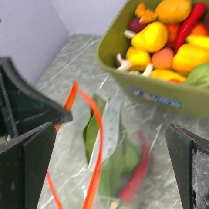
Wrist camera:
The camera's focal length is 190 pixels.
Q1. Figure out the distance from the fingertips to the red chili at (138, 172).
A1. The fingertips are 30.1 cm from the red chili at (138, 172).

